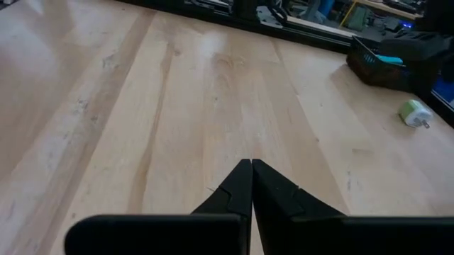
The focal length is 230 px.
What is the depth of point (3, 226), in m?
0.142
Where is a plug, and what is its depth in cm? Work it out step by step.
Position in the image: (413, 112)
Edge pixels: (411, 126), (419, 101)
Apparent size = √((419 - 411)² + (126 - 101)²) = 26 px
Actual size ≈ 4.3 cm
Depth = focal length · actual size / apparent size = 230 · 4.3 / 26 = 38.0 cm
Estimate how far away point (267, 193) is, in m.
0.075
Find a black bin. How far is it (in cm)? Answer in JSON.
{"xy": [386, 67], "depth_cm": 41.2}
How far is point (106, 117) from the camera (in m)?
0.223
